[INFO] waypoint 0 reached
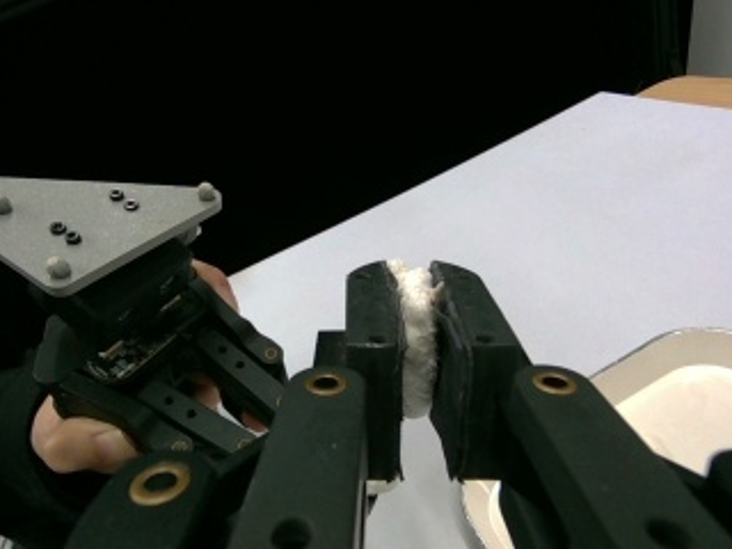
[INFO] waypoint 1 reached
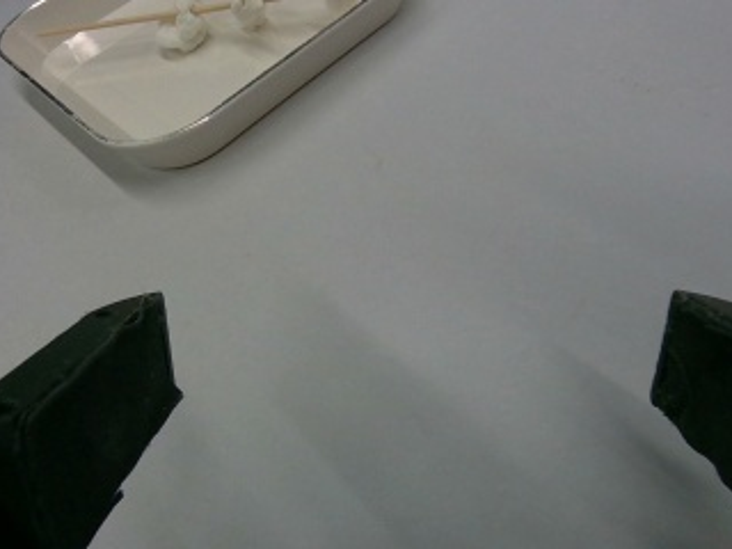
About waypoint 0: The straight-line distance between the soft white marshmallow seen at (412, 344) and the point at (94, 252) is twelve centimetres.
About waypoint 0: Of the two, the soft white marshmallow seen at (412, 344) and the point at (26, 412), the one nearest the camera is the soft white marshmallow seen at (412, 344).
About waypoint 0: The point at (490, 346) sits eight centimetres from the camera.
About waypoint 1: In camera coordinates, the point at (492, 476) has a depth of ten centimetres.
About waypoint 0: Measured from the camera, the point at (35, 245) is fifteen centimetres away.
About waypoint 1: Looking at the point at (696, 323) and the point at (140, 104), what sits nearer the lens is the point at (696, 323).
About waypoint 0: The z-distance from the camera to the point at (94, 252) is sixteen centimetres.
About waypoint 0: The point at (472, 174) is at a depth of fifty centimetres.
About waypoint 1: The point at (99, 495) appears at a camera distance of six centimetres.
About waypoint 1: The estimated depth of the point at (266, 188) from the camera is sixteen centimetres.
